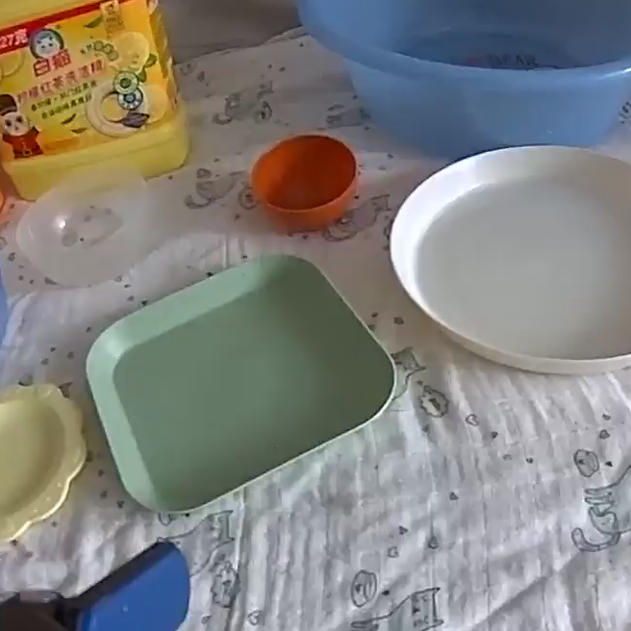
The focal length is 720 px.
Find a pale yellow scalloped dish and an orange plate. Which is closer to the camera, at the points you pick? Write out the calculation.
Pale yellow scalloped dish: at (7, 466), depth: about 33.0 cm
Orange plate: at (306, 176), depth: about 44.4 cm
Comparison: 33.0 < 44.4
Closer to the camera: pale yellow scalloped dish
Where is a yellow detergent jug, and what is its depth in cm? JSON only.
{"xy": [61, 33], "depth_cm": 39.3}
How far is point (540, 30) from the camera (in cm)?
56.3
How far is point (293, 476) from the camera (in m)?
0.324
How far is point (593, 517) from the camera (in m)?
0.299
